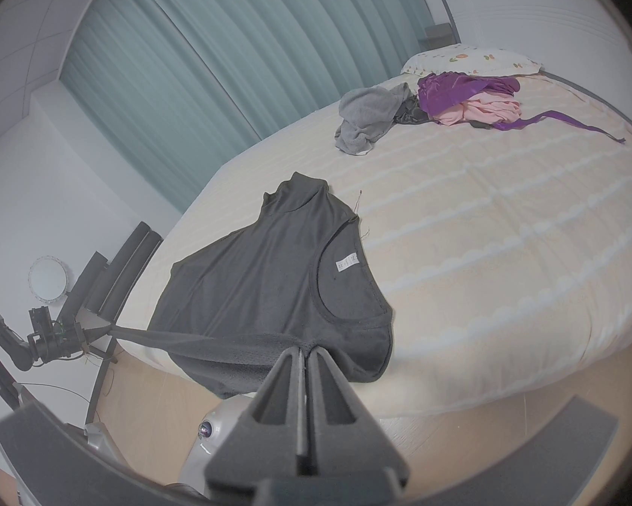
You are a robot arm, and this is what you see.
i need the depth for the spot at pixel (454, 102)
Roughly is fine. Tell me briefly.

32 centimetres.

I need to know: is the spot at pixel (354, 215) nearer the camera than the spot at pixel (180, 313) is?

yes

How do the spot at pixel (324, 317) and the spot at pixel (391, 163) compare, which is closer to the camera? Tell me briefly.

The spot at pixel (324, 317), it seems.

What's the depth to the spot at pixel (390, 181)? Roughly is fine. Tell me briefly.

Somewhere near 34 centimetres.

